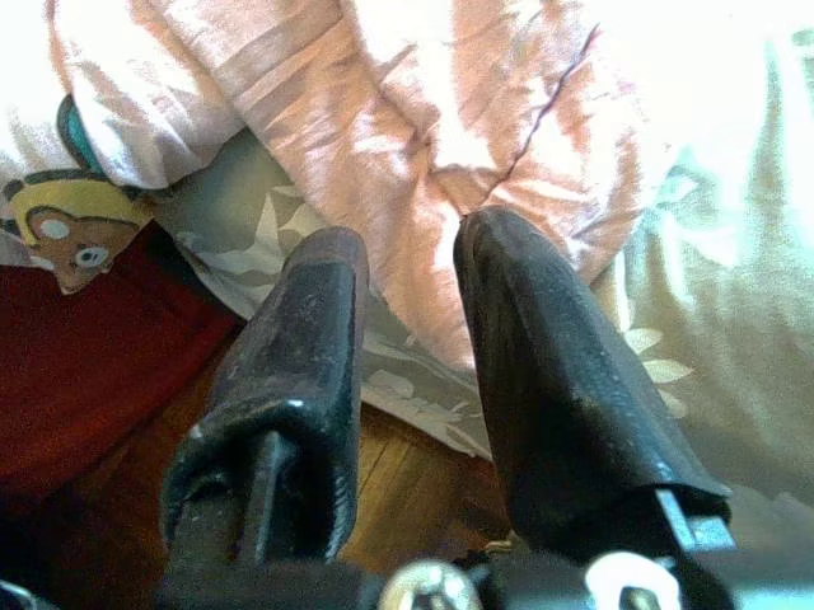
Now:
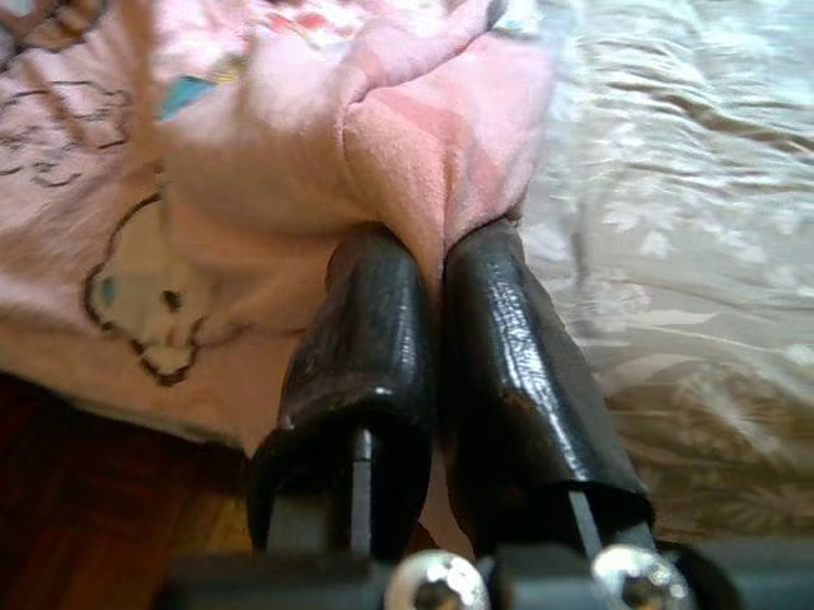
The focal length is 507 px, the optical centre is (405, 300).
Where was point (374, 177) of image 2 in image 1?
moved
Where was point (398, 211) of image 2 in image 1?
moved
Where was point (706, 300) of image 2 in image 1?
out of view
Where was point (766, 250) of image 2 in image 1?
out of view
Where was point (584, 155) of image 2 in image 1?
out of view
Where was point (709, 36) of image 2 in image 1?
out of view
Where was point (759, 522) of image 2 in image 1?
out of view
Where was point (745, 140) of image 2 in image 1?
out of view
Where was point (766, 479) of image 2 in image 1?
out of view
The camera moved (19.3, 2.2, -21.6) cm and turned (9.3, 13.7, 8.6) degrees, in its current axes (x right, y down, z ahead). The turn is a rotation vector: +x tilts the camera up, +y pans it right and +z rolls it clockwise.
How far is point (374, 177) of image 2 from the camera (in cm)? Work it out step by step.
In image 1: it moved, so can't triangulate
Estimated depth ≈ 7.3 cm
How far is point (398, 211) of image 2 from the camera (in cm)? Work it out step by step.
In image 1: it moved, so can't triangulate
Estimated depth ≈ 7.0 cm
